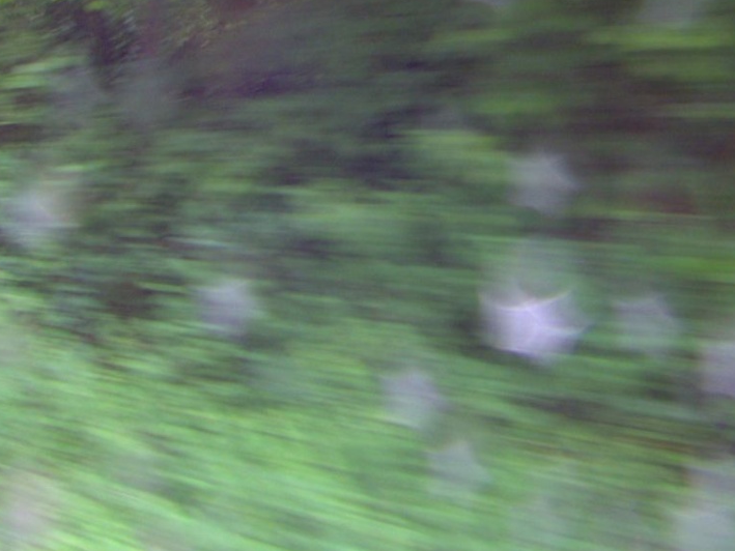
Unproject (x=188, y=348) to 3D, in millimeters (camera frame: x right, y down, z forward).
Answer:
(-772, 300, 4338)

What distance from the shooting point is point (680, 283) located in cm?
381

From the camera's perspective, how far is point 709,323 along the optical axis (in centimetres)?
354

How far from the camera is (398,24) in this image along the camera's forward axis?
4.73m

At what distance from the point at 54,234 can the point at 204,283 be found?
1167 mm

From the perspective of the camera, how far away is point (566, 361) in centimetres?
364

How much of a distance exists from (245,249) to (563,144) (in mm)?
1384

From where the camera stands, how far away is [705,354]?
11.4 ft

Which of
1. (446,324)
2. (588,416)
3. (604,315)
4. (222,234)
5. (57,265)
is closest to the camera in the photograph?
(604,315)

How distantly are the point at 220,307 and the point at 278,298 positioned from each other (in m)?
0.26

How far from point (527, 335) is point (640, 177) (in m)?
0.66

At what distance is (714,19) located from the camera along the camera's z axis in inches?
130

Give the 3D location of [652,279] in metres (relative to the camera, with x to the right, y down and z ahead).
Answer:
(0.92, 0.01, 3.44)

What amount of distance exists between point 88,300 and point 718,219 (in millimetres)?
3414

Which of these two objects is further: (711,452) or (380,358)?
(380,358)

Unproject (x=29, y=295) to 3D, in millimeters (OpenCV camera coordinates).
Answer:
(-1845, 108, 5431)

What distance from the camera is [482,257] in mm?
3663

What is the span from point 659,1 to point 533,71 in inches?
18.6

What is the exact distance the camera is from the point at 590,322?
3.44 metres

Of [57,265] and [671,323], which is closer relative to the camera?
[671,323]

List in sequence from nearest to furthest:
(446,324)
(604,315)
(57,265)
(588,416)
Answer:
(604,315)
(588,416)
(446,324)
(57,265)

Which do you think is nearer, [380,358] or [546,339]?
[546,339]

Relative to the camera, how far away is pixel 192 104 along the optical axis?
20.1ft
